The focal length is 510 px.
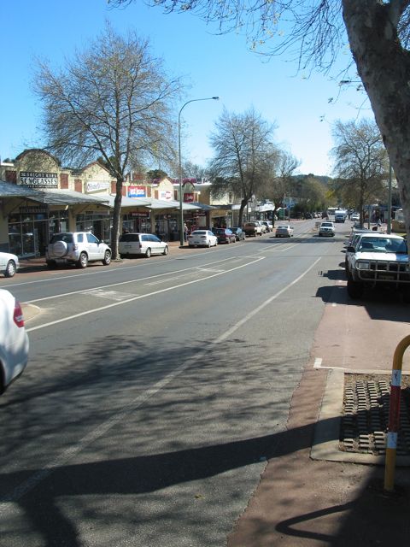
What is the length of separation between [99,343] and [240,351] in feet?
7.60

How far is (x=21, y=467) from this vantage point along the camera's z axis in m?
4.07

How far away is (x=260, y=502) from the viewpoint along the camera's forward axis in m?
3.54

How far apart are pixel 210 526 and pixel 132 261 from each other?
27.4 metres

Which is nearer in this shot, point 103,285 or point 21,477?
point 21,477

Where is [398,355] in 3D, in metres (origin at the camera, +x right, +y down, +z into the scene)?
(1.33, 0.57, 3.54)

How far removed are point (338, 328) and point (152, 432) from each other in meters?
5.78

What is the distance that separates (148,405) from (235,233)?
48776 millimetres

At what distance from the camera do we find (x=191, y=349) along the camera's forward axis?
26.5 ft

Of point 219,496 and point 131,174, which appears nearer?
point 219,496

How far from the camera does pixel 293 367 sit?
696cm

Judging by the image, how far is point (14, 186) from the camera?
25.5 m

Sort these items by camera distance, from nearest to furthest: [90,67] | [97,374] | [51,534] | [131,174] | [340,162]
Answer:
[51,534] < [97,374] < [90,67] < [131,174] < [340,162]

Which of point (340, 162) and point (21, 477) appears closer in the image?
point (21, 477)

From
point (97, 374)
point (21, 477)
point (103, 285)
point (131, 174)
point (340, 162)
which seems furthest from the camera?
point (340, 162)

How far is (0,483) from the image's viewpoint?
380 cm

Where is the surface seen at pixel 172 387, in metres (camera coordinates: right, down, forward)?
(-0.38, 1.35, 6.07)

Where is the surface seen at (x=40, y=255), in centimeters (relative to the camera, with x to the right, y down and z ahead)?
(-987, -110, 3086)

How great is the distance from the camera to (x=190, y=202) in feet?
195

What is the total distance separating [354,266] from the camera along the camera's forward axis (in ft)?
43.2

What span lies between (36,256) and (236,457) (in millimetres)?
28210

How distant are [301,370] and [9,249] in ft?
81.1

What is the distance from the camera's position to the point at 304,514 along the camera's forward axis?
11.0 feet
